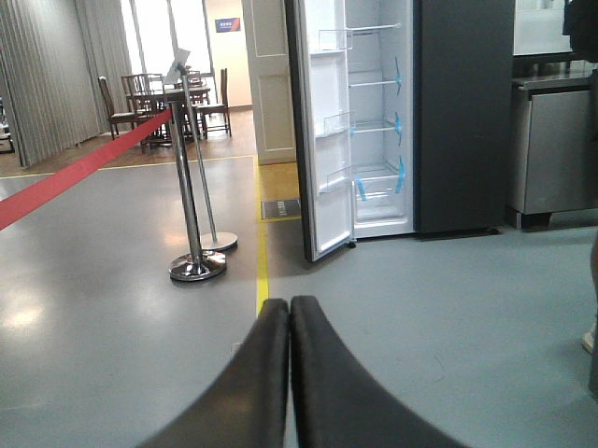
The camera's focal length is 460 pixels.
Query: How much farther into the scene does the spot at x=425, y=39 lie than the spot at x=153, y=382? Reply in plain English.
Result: Depth difference is 0.68 m.
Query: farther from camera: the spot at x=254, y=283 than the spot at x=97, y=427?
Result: yes
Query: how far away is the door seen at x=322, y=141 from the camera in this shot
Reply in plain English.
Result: 2.19 m.
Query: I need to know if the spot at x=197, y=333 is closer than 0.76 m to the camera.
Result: no
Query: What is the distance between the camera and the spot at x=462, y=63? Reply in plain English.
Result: That's 2.30 m.
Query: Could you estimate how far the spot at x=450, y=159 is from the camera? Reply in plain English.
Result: Around 2.44 m.
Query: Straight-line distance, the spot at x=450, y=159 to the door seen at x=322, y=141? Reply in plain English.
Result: Approximately 0.74 m.
